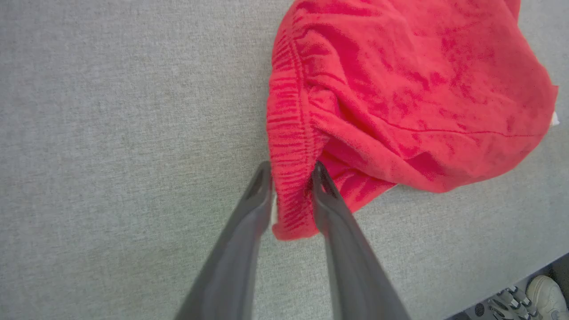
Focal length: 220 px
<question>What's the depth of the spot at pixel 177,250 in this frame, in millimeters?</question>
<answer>134 mm.</answer>
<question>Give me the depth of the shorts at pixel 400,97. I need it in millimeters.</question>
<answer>Roughly 143 mm.</answer>
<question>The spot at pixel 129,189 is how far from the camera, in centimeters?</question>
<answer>Close to 13.3 cm.</answer>
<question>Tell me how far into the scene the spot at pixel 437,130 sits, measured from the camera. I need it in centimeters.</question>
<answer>Somewhere near 14.7 cm.</answer>
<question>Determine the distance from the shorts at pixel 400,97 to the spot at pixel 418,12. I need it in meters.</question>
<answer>0.082 m</answer>
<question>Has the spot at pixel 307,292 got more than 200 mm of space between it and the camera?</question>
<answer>nope</answer>
